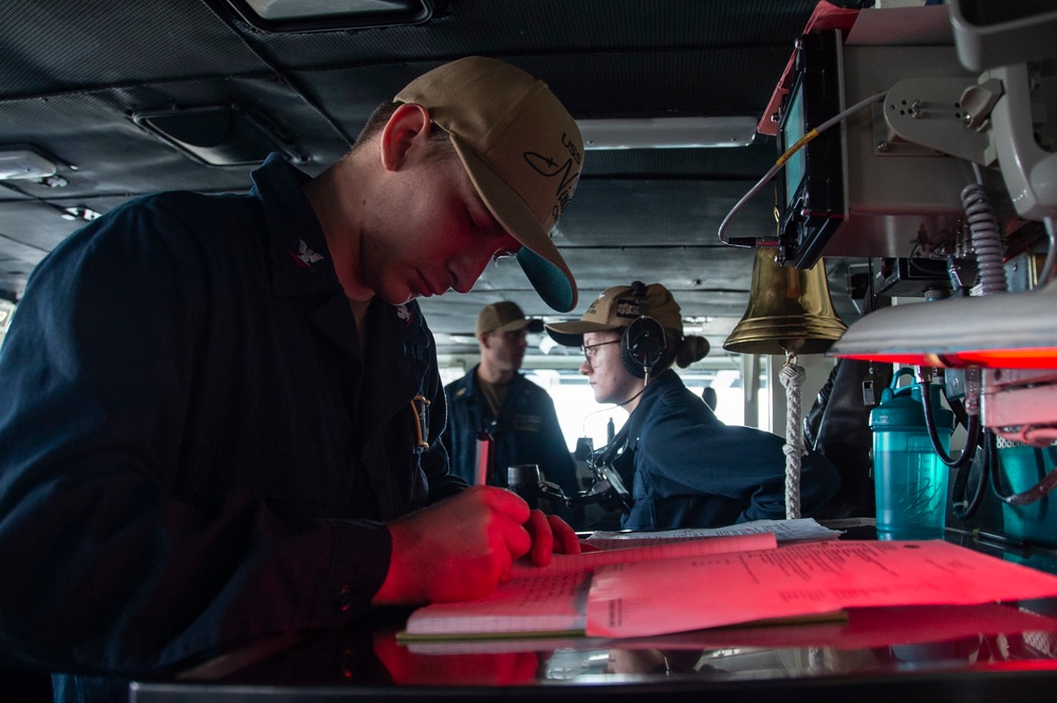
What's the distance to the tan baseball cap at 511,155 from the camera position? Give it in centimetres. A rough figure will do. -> 102 cm
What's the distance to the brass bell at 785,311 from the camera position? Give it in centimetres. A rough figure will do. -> 153 cm
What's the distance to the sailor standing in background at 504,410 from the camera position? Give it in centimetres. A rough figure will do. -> 296 cm
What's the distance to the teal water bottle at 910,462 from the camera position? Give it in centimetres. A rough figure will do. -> 122 cm
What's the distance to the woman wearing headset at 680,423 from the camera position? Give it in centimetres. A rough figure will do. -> 188 cm
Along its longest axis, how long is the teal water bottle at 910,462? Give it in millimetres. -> 207 mm
